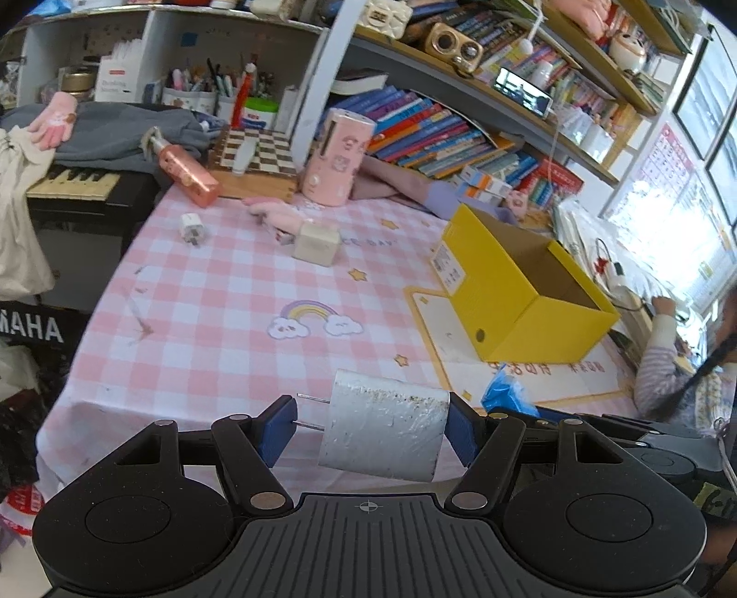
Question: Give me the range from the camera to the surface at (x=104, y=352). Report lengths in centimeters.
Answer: 22.7cm

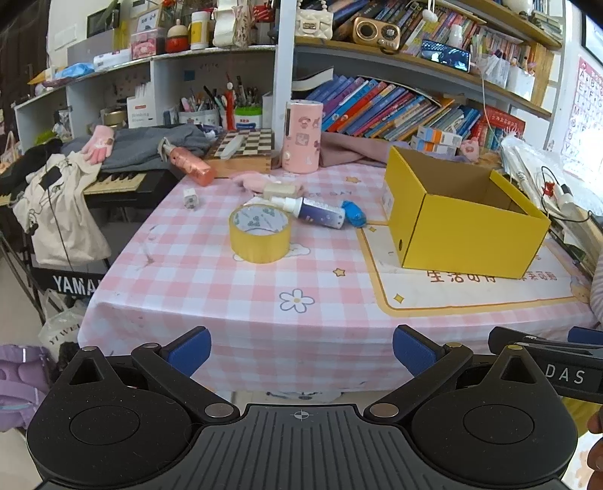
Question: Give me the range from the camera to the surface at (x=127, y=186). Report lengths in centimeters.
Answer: 49.9cm

